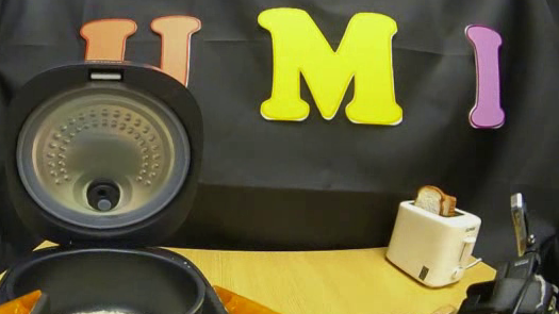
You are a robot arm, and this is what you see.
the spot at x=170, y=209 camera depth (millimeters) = 366
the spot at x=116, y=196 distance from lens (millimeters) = 340
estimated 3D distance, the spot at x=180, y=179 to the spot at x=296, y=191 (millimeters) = 427
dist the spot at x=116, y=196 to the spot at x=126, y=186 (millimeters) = 17
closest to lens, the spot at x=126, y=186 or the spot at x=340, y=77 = spot at x=126, y=186
